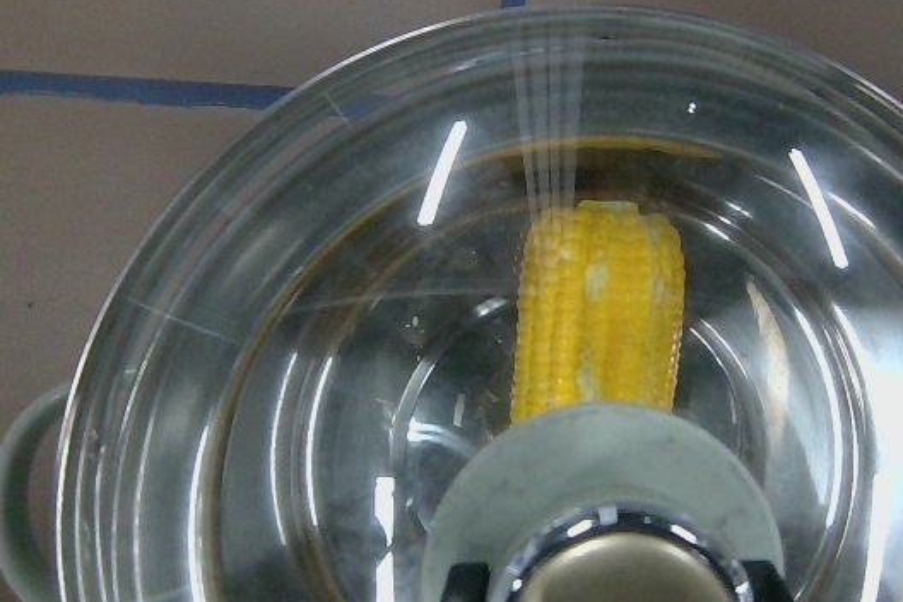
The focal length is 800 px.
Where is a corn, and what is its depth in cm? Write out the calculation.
Position in the image: (602, 271)
Opposite edges: (519, 308), (681, 319)
Apparent size = sqrt((681 - 519)^2 + (319 - 308)^2) = 162 px
True size ≈ 4.9 cm
Depth = focal length * true size / apparent size = 800 * 4.9 / 162 = 24.2 cm
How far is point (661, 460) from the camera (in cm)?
14.5
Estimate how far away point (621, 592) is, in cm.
12.3
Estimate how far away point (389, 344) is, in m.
0.245
